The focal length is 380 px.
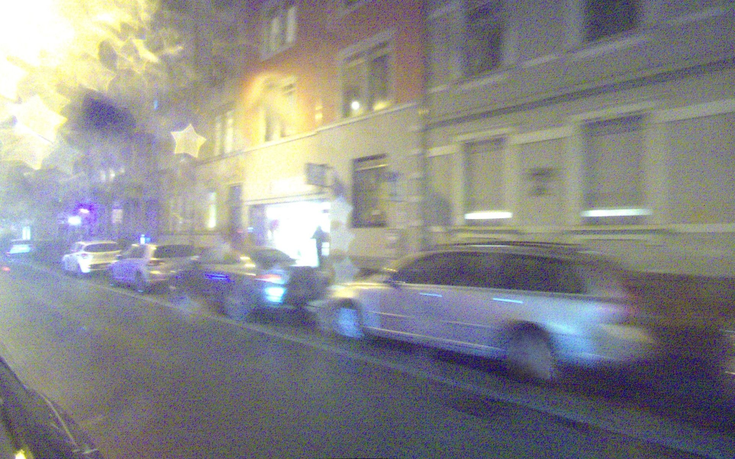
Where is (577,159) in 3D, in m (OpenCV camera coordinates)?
(4.36, -1.35, 7.71)

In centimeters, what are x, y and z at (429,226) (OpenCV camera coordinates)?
(177, -5, 1003)

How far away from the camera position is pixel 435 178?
9.94 m

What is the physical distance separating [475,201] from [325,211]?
598 cm

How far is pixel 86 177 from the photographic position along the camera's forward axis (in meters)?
33.8

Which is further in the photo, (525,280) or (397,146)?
(397,146)

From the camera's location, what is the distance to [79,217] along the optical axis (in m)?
34.3

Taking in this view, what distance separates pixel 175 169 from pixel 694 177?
68.5ft

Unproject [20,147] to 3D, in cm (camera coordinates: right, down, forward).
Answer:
(-5186, -1190, 5810)

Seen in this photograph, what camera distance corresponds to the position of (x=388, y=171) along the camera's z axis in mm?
11743

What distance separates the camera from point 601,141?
7.62 metres

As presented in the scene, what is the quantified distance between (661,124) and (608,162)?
3.34 feet

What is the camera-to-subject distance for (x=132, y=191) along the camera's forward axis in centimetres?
2380

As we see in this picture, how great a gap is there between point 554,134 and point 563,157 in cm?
51

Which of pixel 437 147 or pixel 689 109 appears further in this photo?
pixel 437 147

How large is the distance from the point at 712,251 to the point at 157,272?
40.8ft

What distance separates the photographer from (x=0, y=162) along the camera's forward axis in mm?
79125

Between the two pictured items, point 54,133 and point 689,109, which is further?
point 54,133

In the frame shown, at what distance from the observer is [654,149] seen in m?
6.94

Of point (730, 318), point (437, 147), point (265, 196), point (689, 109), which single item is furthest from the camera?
point (265, 196)

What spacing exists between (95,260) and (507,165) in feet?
53.0

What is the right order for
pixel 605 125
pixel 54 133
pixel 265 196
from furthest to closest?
pixel 54 133, pixel 265 196, pixel 605 125

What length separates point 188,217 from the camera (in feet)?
63.5
